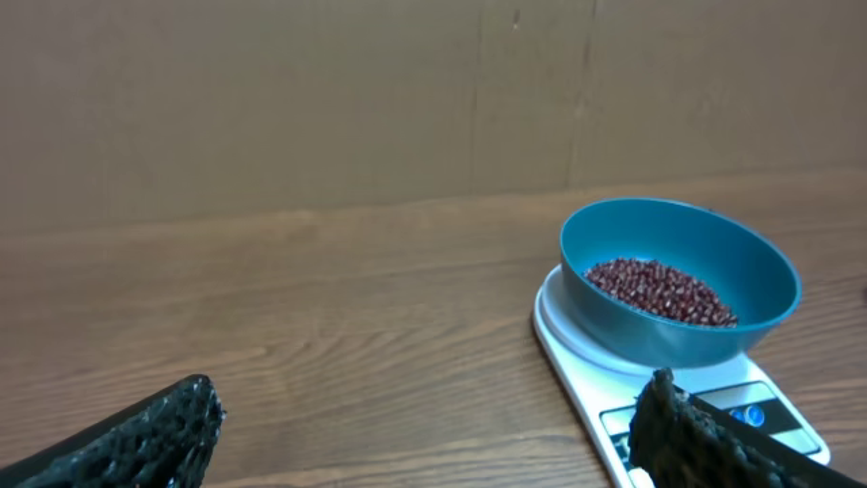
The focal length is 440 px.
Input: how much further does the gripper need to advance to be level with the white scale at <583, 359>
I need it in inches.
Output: The white scale at <583, 359> is 8.1in ahead.
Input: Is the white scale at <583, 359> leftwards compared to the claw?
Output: No
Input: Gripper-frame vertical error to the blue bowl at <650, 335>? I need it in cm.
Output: It's 11.1cm down.
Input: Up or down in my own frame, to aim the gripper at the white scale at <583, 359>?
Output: Move down.
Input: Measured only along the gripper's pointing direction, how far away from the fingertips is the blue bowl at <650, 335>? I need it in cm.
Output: Close to 16.6cm.
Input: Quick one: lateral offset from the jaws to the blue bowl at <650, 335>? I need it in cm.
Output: Around 14.4cm to the right.
